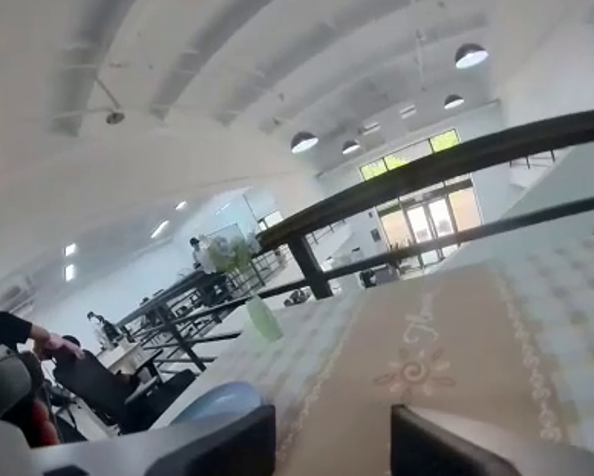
Locate the table runner with one point. If it isn't there, say can't see it.
[420, 349]
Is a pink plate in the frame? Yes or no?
no
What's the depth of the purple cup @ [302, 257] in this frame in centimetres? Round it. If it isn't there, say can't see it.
can't see it
